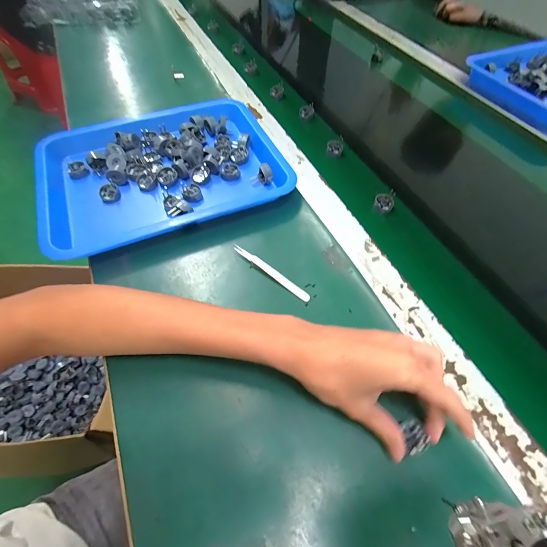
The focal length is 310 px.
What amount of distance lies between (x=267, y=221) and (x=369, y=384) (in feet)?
0.856

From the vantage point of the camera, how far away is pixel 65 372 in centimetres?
78.8

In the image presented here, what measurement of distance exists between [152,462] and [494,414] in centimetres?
31.4

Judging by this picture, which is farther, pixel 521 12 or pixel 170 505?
pixel 521 12

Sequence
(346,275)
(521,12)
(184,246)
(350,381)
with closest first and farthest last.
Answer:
(350,381), (346,275), (184,246), (521,12)

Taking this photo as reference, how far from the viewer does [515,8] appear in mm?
1059

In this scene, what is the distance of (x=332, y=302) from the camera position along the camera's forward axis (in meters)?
0.351

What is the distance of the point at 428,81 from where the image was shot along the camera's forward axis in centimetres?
107.3

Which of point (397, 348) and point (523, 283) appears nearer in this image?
point (397, 348)

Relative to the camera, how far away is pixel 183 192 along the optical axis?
1.435 ft

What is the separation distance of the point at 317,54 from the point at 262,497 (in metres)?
1.300

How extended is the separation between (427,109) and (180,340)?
1287mm

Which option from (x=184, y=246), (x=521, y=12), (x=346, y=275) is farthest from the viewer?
(x=521, y=12)

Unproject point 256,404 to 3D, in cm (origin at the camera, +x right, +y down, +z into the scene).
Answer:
(-1.7, 12.5, 29.1)

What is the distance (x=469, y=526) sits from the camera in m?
0.157

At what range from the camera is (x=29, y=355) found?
0.255 metres

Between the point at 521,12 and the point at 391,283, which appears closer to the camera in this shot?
the point at 391,283

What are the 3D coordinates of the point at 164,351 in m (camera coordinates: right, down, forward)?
(-0.101, 0.073, 0.285)

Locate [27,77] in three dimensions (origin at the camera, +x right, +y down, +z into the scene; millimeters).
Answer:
(-1596, -1268, 1989)

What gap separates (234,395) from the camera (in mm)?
297

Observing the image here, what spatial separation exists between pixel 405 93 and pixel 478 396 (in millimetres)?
1189

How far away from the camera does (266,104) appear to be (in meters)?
0.671

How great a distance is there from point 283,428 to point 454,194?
127.5 cm
